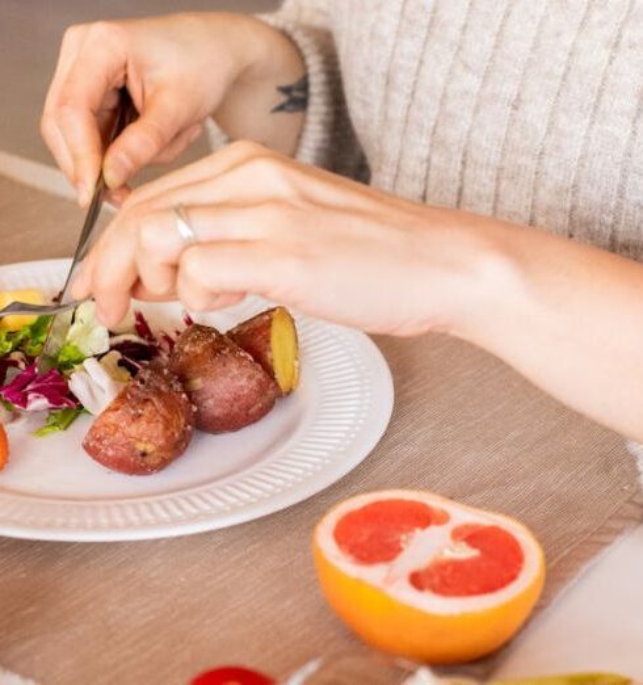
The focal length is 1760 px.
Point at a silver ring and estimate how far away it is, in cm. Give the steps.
Position in the image: (184, 226)
Endpoints: (176, 205), (192, 244)
Span in pixels = √((192 - 176)² + (244 - 205)²) = 42 px
Actual span ≈ 1.8 cm
Distance = focal length · actual span / span in pixels = 1760 · 1.8 / 42 = 75.4 cm
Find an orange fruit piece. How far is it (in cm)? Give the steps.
Position in the image: (427, 574)
Endpoints: (314, 547), (537, 597)
Span in pixels = √((537 - 314)² + (597 - 547)²) = 229 px
Actual span ≈ 9.2 cm
Distance = focal length · actual span / span in pixels = 1760 · 9.2 / 229 = 70.7 cm
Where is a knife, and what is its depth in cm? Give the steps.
Position in the image: (82, 246)
Endpoints: (42, 372), (129, 93)
Span in pixels = √((129 - 42)² + (372 - 93)²) = 292 px
Actual span ≈ 15.5 cm
Distance = focal length · actual span / span in pixels = 1760 · 15.5 / 292 = 93.4 cm
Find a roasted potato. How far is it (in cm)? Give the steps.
Position in the image: (143, 424)
Endpoints: (103, 465), (181, 386)
Span in pixels = √((181 - 103)² + (465 - 386)²) = 111 px
Actual span ≈ 5.3 cm
Distance = focal length · actual span / span in pixels = 1760 · 5.3 / 111 = 84.0 cm
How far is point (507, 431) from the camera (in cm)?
89.6
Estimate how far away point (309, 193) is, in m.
0.778
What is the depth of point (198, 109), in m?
1.082
